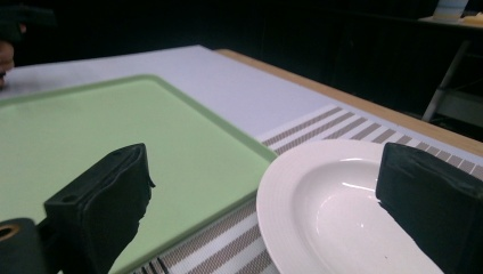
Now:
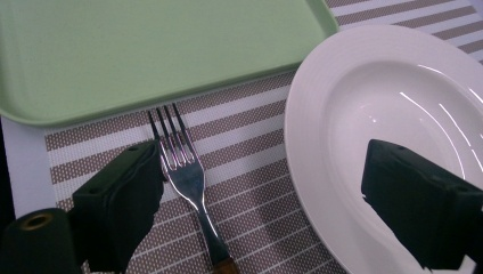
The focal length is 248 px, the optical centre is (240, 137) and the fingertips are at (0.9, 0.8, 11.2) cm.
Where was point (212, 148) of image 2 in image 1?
out of view
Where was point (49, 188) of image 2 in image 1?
out of view
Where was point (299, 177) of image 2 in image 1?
out of view
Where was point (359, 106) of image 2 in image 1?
[320, 206]
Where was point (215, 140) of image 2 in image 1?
out of view
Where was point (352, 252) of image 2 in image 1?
out of view
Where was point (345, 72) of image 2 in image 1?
[295, 181]
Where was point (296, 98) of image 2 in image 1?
[265, 212]
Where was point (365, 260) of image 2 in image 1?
out of view
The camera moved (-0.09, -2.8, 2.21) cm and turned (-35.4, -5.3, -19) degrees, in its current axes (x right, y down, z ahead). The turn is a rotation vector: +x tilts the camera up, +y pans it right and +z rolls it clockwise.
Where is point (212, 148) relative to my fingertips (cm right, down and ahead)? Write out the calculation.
In image 1: out of view, so can't triangulate
Depth ≈ 17.8 cm
Right of the camera = (x - centre x) · depth / focal length = (212 - 240) · 17.8 / 248 = -2.0 cm
Down from the camera = (y - centre y) · depth / focal length = (148 - 137) · 17.8 / 248 = 0.8 cm
From the fingertips = (right, down, depth) - fingertips = (-2.0, 0.8, 17.8) - (0.9, 0.8, 11.2) = (-2.9, 0.0, 6.6) cm
Would closing now pinch that exact spot? no
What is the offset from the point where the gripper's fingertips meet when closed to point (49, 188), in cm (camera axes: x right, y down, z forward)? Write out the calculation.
In image 1: out of view, so can't triangulate
Depth ≈ 15.0 cm
Right of the camera = (x - centre x) · depth / focal length = (49 - 240) · 15.0 / 248 = -11.6 cm
Down from the camera = (y - centre y) · depth / focal length = (188 - 137) · 15.0 / 248 = 3.1 cm
From the fingertips = (right, down, depth) - fingertips = (-11.6, 3.1, 15.0) - (0.9, 0.8, 11.2) = (-12.5, 2.3, 3.8) cm
Would closing now pinch that exact spot? no
